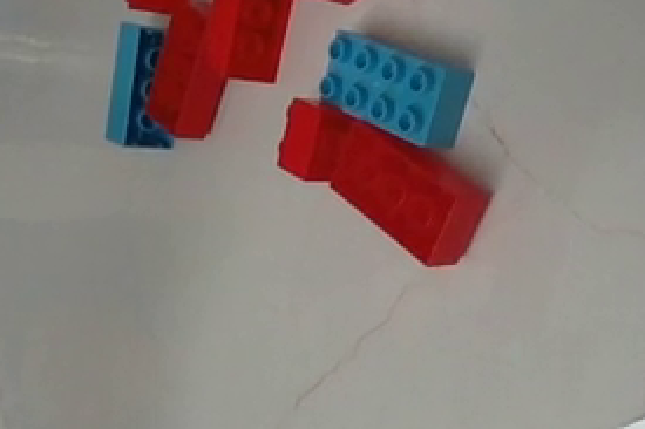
Q: To widen the gap between the long blue brick seen at (x=130, y=127) and the blue lego seen at (x=411, y=97) by nudging only the blue lego seen at (x=411, y=97), which side of the blue lego seen at (x=411, y=97) do you touch, left or right, in the camera's view?
A: Left.
Q: If a cloth is pulled across the picture starting from the left edge, which gets covered first: the blue lego seen at (x=411, y=97) or the long blue brick seen at (x=130, y=127)?
A: The long blue brick.
